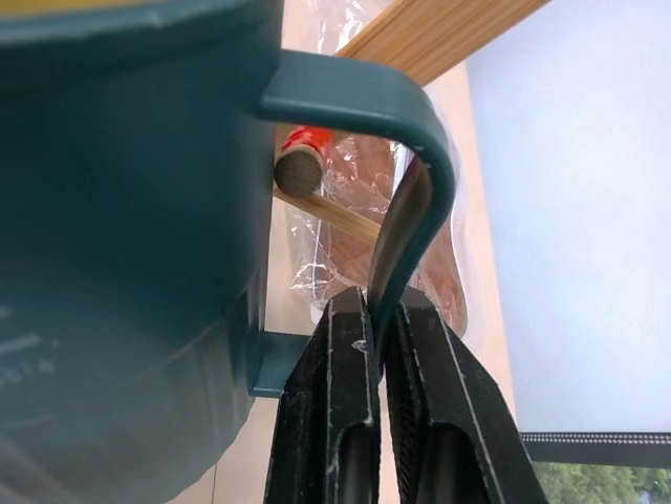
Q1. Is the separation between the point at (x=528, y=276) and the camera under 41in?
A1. Yes.

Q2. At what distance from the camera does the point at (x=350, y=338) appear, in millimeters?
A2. About 71mm.

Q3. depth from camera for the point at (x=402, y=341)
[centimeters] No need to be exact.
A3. About 7cm.

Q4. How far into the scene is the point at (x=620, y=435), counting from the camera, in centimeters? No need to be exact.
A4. About 49cm.

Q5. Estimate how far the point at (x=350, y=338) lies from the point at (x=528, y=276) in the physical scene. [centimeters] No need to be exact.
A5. About 61cm.

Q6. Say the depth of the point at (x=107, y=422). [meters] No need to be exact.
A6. About 0.07m.

